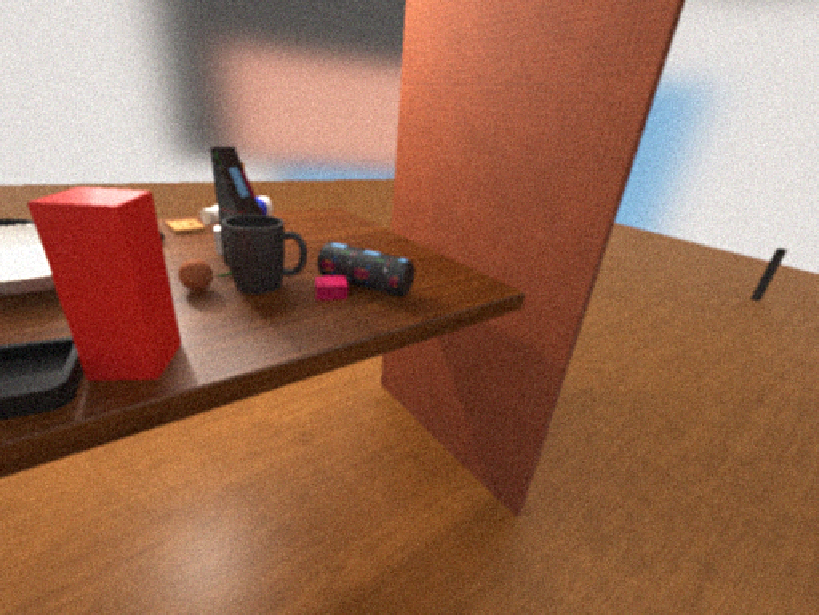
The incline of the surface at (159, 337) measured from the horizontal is 90 deg.
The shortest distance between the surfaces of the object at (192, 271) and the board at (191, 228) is 0.236 m.
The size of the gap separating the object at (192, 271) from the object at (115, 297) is 0.118 m.
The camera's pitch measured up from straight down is 64 deg.
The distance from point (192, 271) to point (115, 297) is 0.186 m.
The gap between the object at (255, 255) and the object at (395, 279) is 0.023 m.
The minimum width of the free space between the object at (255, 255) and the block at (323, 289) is 0.020 m.
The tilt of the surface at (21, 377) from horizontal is 0 deg.
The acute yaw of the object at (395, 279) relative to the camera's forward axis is 69 deg.
